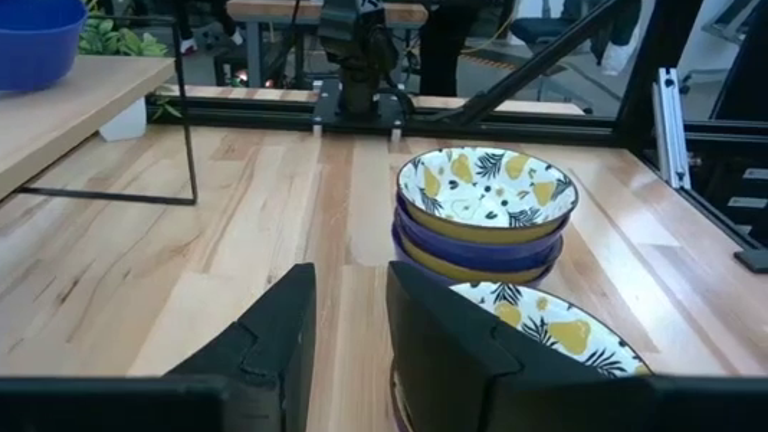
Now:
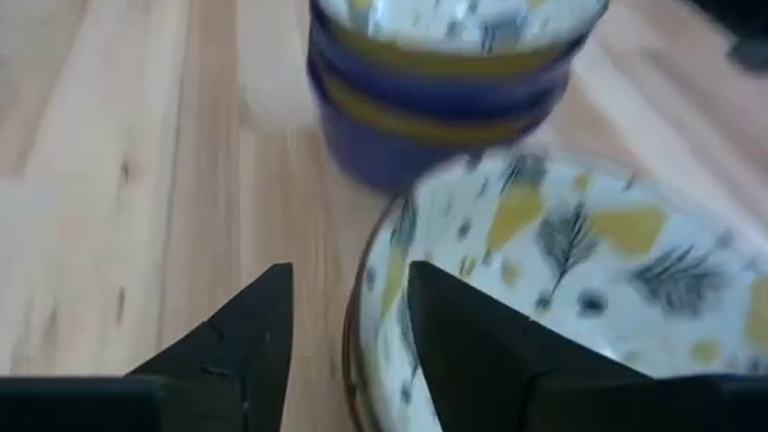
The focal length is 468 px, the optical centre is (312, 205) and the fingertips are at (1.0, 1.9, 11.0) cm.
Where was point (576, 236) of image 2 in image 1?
[543, 336]
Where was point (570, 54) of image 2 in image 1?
[556, 231]
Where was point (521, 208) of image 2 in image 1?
[509, 315]
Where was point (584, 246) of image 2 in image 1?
[549, 343]
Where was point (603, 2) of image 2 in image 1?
[574, 204]
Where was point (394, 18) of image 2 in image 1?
[452, 205]
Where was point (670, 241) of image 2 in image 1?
[594, 343]
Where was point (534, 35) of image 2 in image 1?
[540, 222]
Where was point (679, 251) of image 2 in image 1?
[599, 349]
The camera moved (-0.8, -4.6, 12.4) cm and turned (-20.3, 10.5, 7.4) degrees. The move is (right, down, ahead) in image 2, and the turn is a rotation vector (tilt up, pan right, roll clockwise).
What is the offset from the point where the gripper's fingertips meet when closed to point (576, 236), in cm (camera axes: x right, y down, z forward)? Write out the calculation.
Match in image 1: (543, 336)
Lens distortion: small
Corrected for the turn = (543, 336) rotated by (20.3, -10.5, -7.4) degrees = (443, 141)
Parallax in x = 443 - 576 = -133 px
Pixels from centre = 443 - 312 = 131 px
Depth = (focal length * move right - pixels from centre * move ahead) / parallax = (468 * (-0.8) - 131 * 12.4) / (-133) = (-374.4 - 1624.4) / (-133) = -1998.8 / (-133) = 15.0 cm
Right of the camera = (x - centre x) * depth / focal length = (576 - 312) * 15.0 / 468 = 8.5 cm
Down from the camera = (y - centre y) * depth / focal length = (236 - 205) * 15.0 / 468 = 1.0 cm
Offset = (right, down, depth) - fingertips = (8.5, 1.0, 15.0) - (1.0, 1.9, 11.0) = (7.5, -0.9, 4.0) cm
If I closed now, would that point be between the fingertips? no
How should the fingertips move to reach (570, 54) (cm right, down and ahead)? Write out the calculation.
Match in image 1: (556, 231)
Lens distortion: small
Corrected for the turn = (556, 231) rotated by (20.3, -10.5, -7.4) degrees = (455, 39)
Parallax in x = 455 - 570 = -115 px
Pixels from centre = 455 - 312 = 143 px
Depth = (focal length * move right - pixels from centre * move ahead) / parallax = (468 * (-0.8) - 143 * 12.4) / (-115) = (-374.4 - 1773.2) / (-115) = -2147.6 / (-115) = 18.7 cm
Right of the camera: about 10.5 cm
Down from the camera: about -6.1 cm
Offset = (right, down, depth) - fingertips = (10.5, -6.1, 18.7) - (1.0, 1.9, 11.0) = (9.5, -8.0, 7.7) cm
If I closed now, would that point be between the fingertips? no
